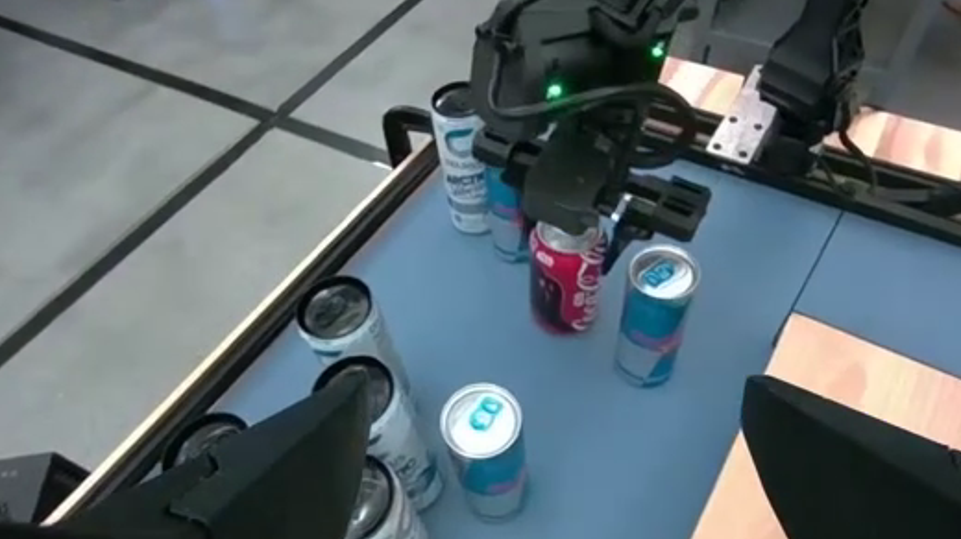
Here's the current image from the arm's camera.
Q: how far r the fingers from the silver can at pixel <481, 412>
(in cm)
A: 28.0 centimetres.
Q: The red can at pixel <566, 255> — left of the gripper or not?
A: Nope.
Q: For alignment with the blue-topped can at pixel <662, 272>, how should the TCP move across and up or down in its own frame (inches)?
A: Right 4.3 inches and down 3.1 inches.
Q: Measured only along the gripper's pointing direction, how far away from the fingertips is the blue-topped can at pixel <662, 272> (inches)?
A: 12.9 inches.
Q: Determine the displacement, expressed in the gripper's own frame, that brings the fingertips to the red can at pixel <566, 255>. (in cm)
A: Right 4.1 centimetres, down 7.8 centimetres and forward 36.4 centimetres.
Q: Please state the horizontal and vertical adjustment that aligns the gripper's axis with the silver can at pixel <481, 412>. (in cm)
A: Left 2.3 centimetres and down 14.5 centimetres.
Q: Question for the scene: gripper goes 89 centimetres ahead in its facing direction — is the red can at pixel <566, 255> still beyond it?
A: Nope.
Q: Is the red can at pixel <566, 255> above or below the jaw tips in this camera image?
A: Above.
